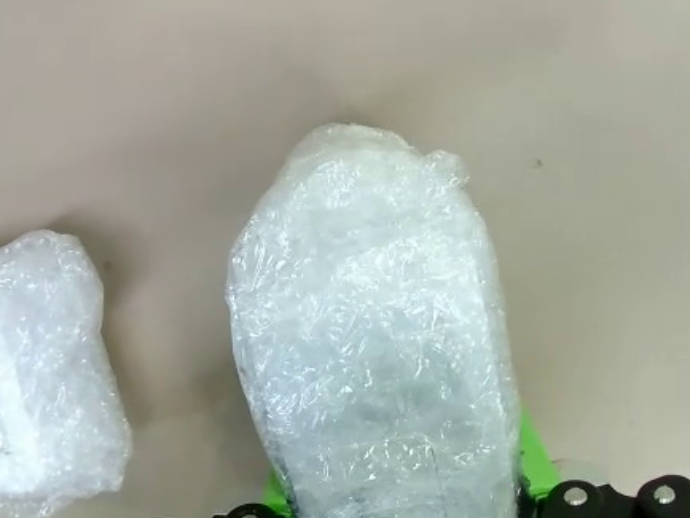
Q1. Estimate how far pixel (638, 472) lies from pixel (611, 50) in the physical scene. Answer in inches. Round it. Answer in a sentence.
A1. The 3D distance between pixel (611, 50) and pixel (638, 472) comes to 6 inches.

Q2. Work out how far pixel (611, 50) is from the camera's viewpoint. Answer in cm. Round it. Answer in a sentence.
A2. From the viewpoint of this photo, pixel (611, 50) is 17 centimeters away.

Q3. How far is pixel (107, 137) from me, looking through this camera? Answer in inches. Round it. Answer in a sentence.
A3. Pixel (107, 137) lies at roughly 7 inches from the camera.

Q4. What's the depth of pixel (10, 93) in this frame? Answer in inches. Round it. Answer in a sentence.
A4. In this image, the depth of pixel (10, 93) is roughly 7 inches.

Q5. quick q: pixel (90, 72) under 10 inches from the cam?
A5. yes

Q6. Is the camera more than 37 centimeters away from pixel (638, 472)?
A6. no

